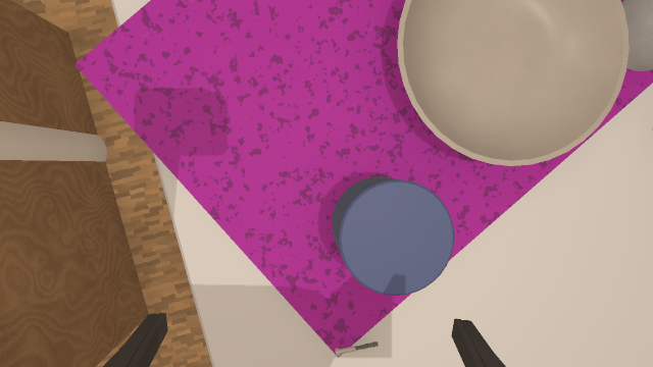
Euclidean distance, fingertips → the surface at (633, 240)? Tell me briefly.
The surface at (633, 240) lies roughly 9.1 in from the fingertips.
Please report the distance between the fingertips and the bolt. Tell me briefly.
The bolt lies roughly 4.6 in from the fingertips.
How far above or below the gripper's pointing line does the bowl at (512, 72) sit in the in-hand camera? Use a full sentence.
Relative to where the jaws point in the wrist view, the bowl is 2.9 in up.
